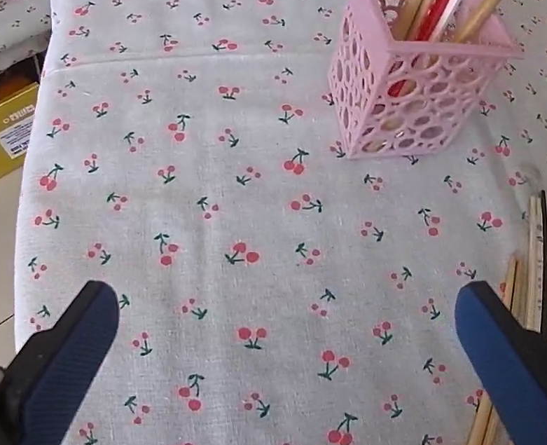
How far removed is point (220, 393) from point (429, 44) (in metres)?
0.187

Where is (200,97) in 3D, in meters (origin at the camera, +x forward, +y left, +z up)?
(0.265, 0.047, 0.079)

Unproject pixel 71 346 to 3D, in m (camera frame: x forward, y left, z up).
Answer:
(0.085, 0.044, -0.028)

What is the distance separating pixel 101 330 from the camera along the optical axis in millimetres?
101

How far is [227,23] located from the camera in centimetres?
29.4

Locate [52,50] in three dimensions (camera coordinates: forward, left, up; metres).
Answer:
(0.277, 0.170, 0.125)

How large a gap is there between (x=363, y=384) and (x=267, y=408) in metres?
0.049

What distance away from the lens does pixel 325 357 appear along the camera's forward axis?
0.208m

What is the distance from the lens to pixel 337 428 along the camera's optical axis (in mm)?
192

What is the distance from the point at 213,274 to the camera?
0.222 metres

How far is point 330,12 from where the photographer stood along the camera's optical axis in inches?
12.16

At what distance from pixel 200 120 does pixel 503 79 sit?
9.46 inches

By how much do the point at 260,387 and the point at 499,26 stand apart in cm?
21.5

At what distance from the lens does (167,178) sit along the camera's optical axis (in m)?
0.243

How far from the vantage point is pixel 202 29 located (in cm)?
29.0

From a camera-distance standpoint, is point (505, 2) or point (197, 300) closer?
point (197, 300)

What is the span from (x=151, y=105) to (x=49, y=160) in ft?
0.245

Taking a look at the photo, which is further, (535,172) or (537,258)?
(535,172)

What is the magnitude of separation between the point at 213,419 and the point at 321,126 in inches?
7.15

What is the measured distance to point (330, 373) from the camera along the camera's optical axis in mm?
204

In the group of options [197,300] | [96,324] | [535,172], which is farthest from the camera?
[535,172]

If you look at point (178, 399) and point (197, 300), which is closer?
point (178, 399)

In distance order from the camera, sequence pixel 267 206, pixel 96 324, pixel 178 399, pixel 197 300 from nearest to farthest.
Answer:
1. pixel 96 324
2. pixel 178 399
3. pixel 197 300
4. pixel 267 206
